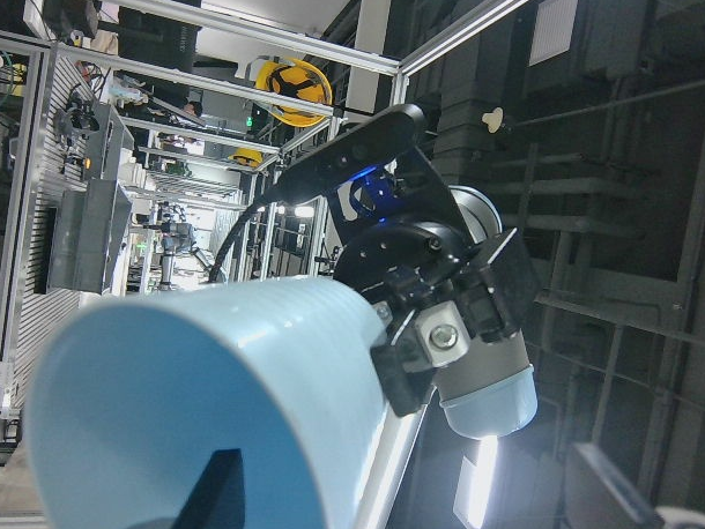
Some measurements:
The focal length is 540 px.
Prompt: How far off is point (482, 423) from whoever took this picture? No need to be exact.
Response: 39 cm.

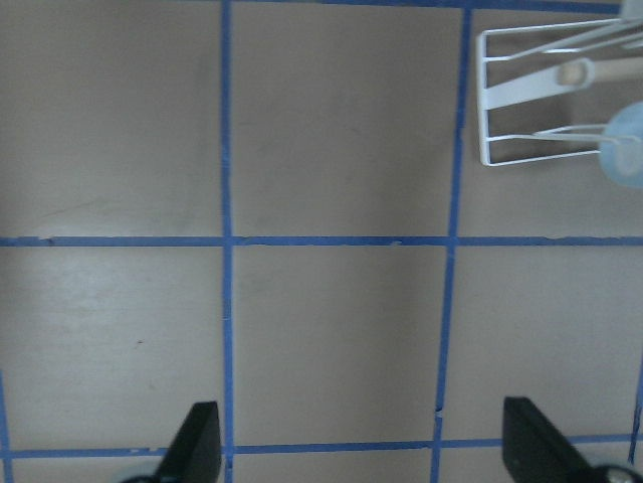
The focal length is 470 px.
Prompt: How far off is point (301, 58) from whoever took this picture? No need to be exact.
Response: 46 cm.

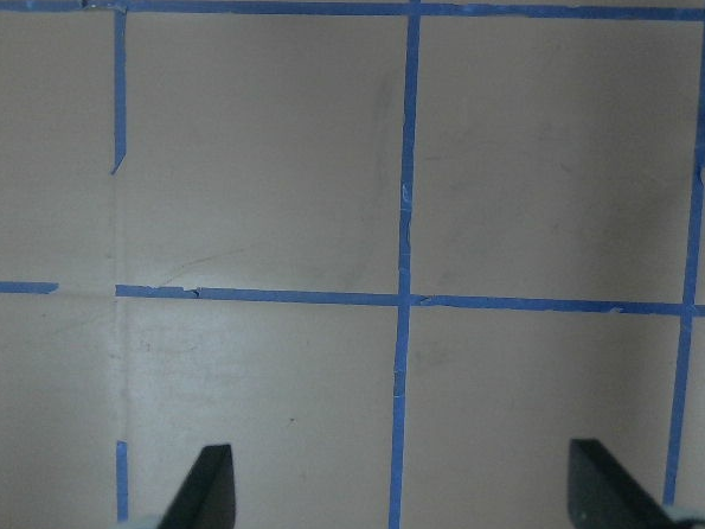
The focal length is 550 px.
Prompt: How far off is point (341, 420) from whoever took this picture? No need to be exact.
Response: 49 cm.

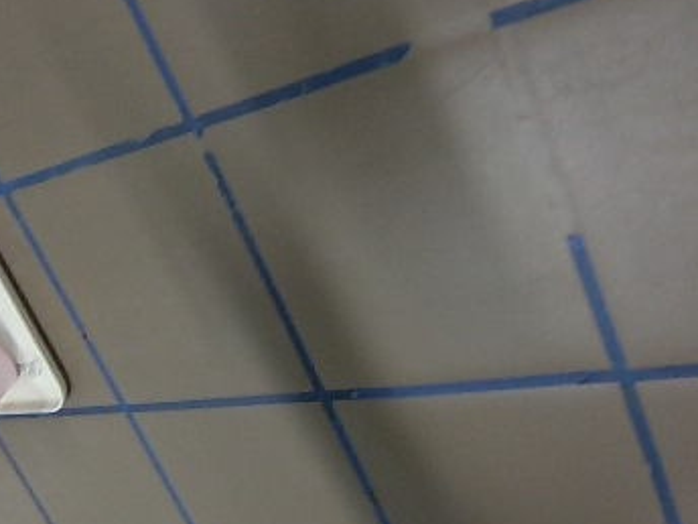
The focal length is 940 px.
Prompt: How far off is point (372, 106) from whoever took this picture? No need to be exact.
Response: 60 cm.

